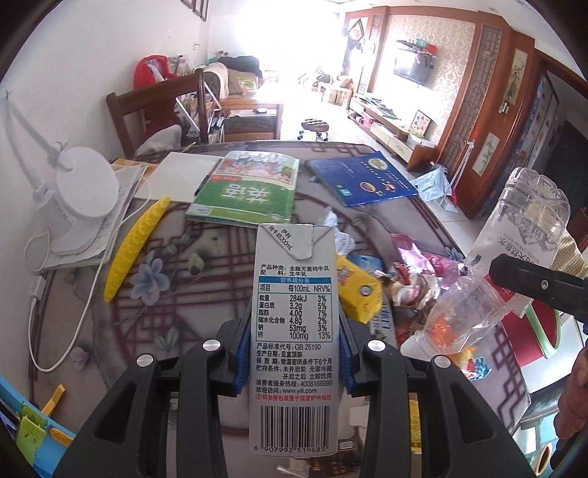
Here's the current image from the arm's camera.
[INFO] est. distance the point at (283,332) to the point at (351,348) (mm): 28
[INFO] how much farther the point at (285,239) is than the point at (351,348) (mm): 28
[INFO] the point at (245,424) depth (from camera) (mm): 186
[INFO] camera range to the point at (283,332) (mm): 88
